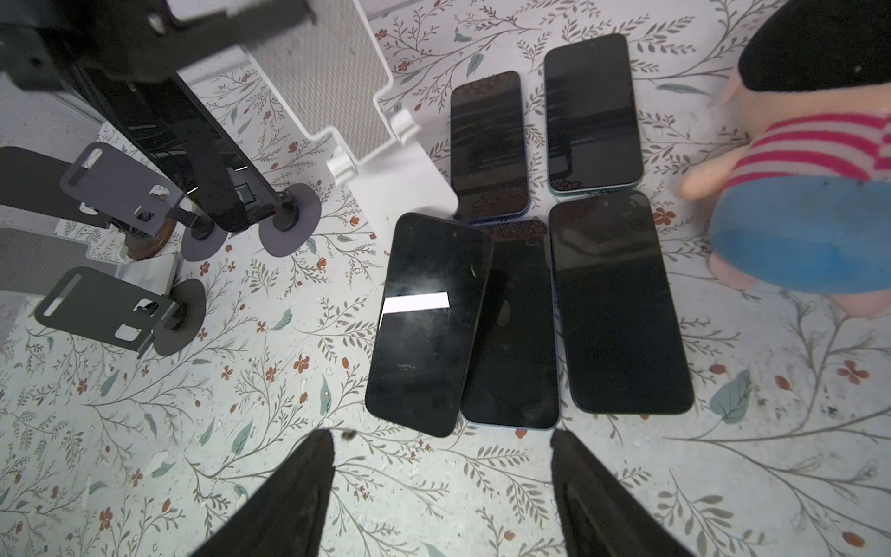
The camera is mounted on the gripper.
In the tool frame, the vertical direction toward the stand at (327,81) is up.
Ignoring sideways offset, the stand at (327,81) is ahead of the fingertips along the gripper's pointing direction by 145 millimeters.
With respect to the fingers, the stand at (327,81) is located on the left.
